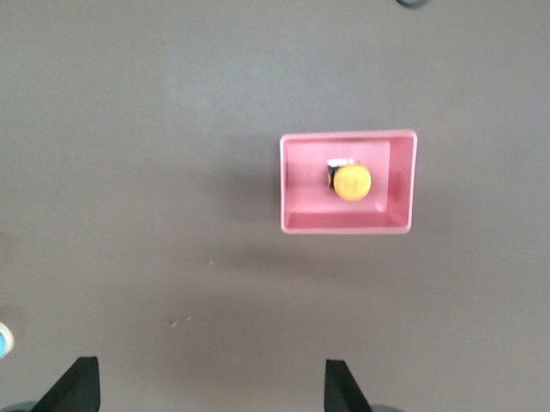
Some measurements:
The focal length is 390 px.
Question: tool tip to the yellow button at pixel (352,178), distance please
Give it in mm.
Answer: ~300 mm.

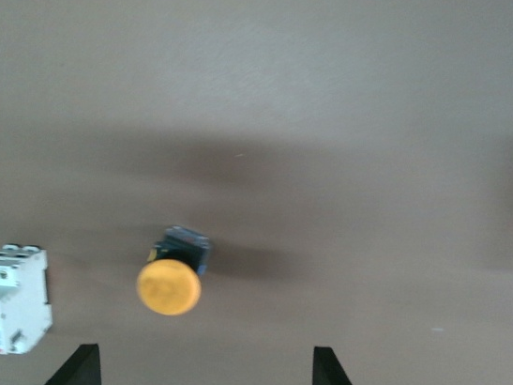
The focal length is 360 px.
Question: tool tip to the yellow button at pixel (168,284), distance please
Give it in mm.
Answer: ~77 mm.

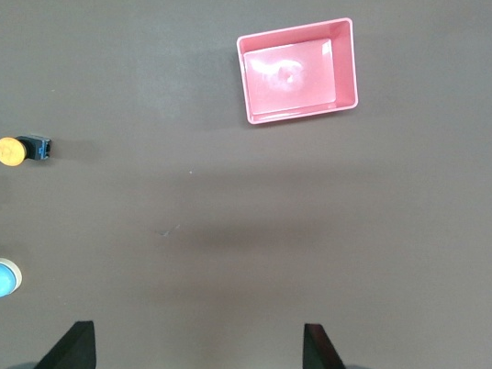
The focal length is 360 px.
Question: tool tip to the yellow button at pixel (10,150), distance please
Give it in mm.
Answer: ~440 mm.

